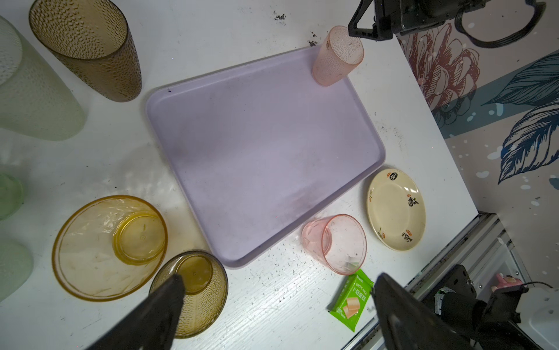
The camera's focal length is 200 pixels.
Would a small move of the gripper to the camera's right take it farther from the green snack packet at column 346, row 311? no
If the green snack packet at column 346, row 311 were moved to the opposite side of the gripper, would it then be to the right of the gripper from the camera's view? no
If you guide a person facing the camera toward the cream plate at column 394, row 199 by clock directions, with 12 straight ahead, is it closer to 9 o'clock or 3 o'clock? 9 o'clock
